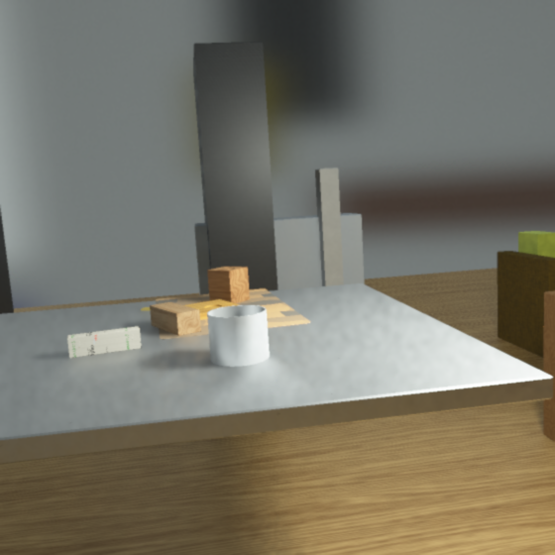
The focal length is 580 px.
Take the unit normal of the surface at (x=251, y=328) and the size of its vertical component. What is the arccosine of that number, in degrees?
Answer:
approximately 90 deg
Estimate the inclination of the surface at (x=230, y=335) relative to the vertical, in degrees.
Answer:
approximately 0 deg
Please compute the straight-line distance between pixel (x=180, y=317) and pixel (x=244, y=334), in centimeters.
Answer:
approximately 24 centimetres
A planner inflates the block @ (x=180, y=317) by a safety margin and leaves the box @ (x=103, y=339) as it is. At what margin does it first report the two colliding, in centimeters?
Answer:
approximately 8 centimetres
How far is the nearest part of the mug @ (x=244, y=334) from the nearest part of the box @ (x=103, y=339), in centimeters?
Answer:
approximately 13 centimetres
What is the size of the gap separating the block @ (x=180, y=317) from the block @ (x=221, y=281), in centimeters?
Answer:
approximately 18 centimetres
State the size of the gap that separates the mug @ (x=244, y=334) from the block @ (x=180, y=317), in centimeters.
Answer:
approximately 13 centimetres
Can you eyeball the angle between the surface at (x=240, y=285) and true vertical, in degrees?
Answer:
approximately 0 deg
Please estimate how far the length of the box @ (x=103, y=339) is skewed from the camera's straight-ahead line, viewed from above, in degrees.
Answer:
approximately 72 deg
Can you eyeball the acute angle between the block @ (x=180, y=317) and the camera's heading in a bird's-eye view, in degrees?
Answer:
approximately 34 deg
